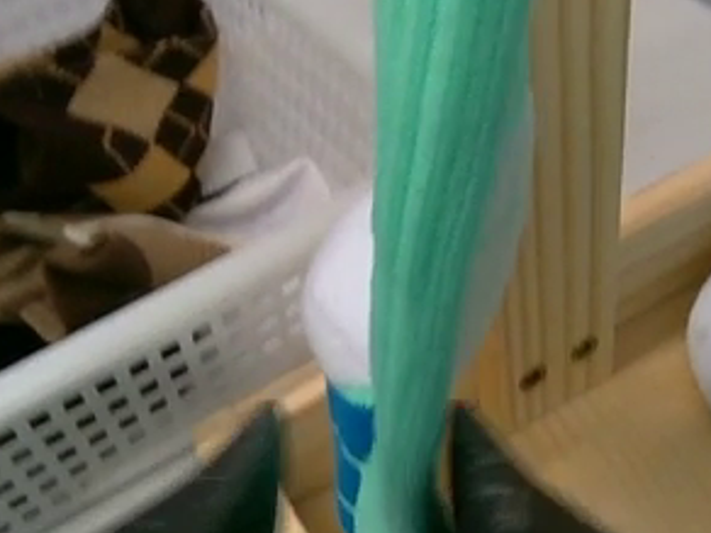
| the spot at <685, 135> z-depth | 43 cm |
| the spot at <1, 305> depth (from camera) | 31 cm |
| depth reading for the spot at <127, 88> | 37 cm |
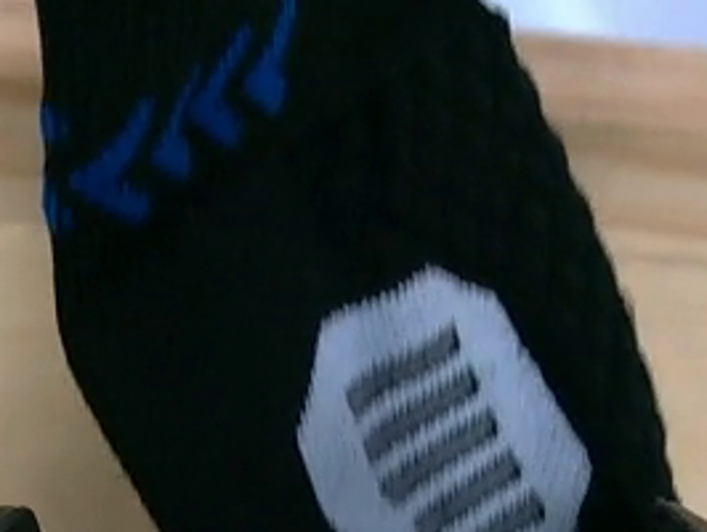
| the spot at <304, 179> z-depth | 13 cm |
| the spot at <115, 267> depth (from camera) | 13 cm |
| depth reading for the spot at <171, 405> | 13 cm |
